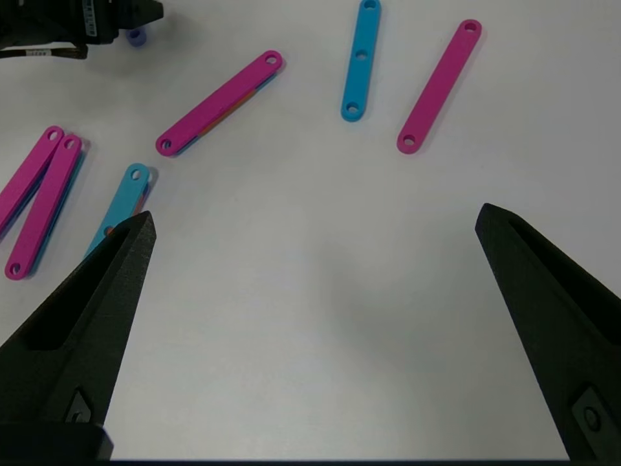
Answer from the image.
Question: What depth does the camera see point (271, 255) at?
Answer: 310 mm

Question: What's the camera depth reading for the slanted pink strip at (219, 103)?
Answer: 341 mm

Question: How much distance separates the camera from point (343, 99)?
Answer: 334 mm

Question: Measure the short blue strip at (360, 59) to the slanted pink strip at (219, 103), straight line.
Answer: 120 mm

